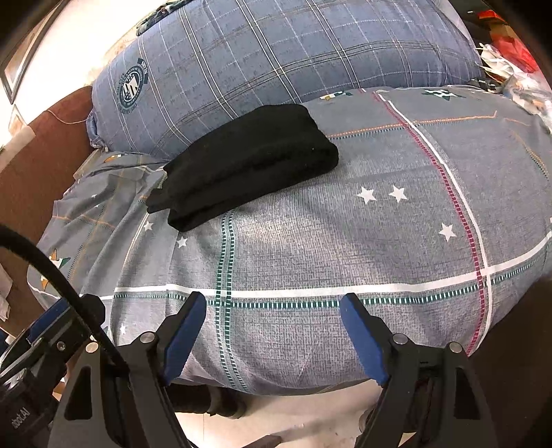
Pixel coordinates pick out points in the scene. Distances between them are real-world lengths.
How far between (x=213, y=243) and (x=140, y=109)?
55.4cm

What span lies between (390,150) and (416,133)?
0.189ft

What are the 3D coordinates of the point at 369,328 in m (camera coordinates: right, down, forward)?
(0.041, 0.040, 0.080)

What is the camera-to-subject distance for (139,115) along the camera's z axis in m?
0.46

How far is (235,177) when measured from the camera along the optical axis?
0.20 m

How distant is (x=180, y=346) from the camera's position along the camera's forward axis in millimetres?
73

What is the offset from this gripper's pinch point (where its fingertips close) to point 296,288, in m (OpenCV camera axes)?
(0.016, 0.004, 0.036)

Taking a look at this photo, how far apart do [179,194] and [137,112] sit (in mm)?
507

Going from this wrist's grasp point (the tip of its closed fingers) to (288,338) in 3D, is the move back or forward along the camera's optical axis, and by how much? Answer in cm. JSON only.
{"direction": "forward", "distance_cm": 2.3}

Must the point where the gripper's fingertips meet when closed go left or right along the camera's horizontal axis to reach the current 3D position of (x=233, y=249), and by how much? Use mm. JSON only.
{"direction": "left", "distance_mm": 42}

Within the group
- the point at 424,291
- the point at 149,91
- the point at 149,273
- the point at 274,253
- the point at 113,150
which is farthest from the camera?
the point at 113,150

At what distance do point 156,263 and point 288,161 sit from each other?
209mm

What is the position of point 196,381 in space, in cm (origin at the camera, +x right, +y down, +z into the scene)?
(-9.6, 17.7, 20.2)

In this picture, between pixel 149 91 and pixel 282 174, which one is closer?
pixel 282 174

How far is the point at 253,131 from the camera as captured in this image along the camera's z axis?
0.21 metres

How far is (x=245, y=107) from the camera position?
455 millimetres

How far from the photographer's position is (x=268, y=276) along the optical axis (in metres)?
0.18

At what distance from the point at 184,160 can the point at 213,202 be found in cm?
8.1

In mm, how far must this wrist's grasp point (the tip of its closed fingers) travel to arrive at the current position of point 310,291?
41

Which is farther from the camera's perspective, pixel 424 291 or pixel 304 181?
pixel 304 181

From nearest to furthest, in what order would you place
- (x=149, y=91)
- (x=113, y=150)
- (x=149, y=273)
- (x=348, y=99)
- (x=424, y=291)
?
(x=424, y=291) → (x=149, y=273) → (x=348, y=99) → (x=149, y=91) → (x=113, y=150)

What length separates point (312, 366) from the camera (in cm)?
14.2

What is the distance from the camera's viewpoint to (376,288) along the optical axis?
0.450ft

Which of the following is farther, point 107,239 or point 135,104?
point 135,104

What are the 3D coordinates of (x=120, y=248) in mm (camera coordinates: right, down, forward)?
(-297, 23, 328)

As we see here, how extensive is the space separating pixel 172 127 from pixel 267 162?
46.3 cm

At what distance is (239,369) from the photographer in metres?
0.16
